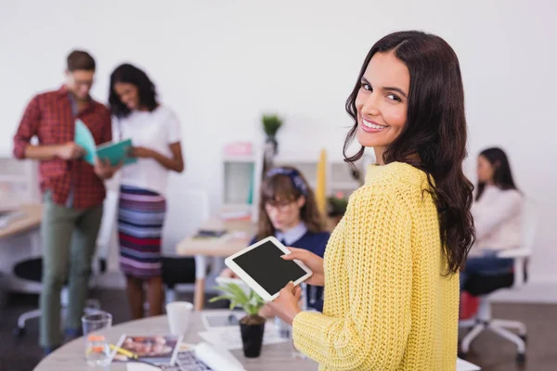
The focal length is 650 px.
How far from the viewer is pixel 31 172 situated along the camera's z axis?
4.43 meters

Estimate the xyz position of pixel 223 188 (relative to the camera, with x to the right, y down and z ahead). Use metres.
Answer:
(-0.36, 0.02, 4.18)

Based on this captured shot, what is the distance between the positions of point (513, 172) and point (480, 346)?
4.49ft

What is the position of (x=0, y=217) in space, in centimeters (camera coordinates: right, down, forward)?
(-163, 19, 380)

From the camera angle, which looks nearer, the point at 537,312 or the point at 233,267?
the point at 233,267

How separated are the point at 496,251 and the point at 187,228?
1933mm

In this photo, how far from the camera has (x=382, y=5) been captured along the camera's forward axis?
4.49m

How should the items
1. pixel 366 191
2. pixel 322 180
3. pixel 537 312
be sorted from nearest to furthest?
1. pixel 366 191
2. pixel 322 180
3. pixel 537 312

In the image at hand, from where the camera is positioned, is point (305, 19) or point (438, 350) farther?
point (305, 19)

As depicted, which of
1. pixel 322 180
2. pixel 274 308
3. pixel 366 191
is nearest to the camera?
pixel 366 191

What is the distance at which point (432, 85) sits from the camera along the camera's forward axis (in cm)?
116

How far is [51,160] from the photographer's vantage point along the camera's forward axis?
11.0 ft

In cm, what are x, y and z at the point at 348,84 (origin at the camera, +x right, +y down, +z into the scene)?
(49, -71, 458)

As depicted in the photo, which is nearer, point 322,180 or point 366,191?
point 366,191

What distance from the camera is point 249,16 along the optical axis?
4.54 meters

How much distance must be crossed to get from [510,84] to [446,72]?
3.62 m

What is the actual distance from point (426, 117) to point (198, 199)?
3.15 meters

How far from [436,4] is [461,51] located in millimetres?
368

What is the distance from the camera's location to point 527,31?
4453mm

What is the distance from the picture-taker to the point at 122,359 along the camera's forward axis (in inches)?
69.7

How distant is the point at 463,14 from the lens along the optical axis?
4.46 meters

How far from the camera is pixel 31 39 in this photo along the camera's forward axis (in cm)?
458

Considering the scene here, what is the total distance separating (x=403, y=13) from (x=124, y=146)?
7.50 feet
